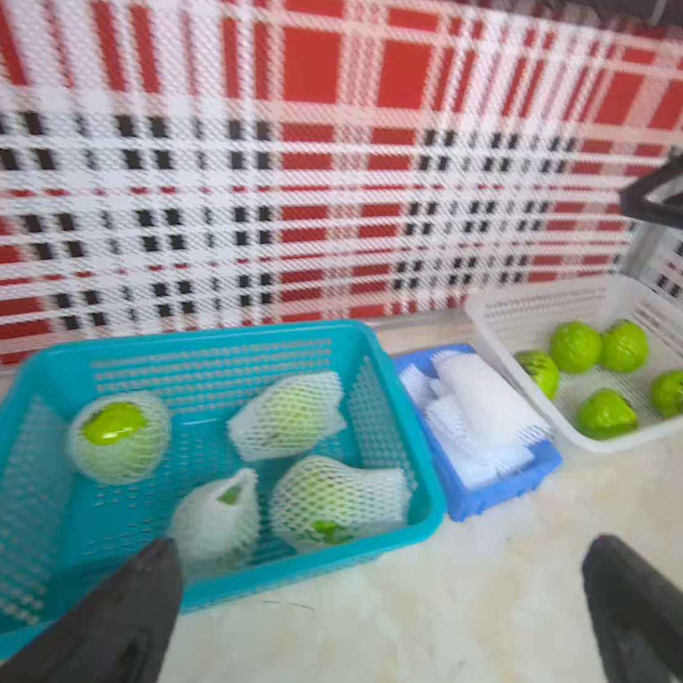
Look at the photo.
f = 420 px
Estimate the camera's range to the blue tray at (468, 502). No need to be exact.

42 centimetres

Where is the teal basket at (41, 531) left-right relative to the gripper fingers, and how far? No need to be exact.

28 centimetres left

What's the left-right separation from the fingertips to the blue tray at (468, 502)? No need to be exact.

9 centimetres right

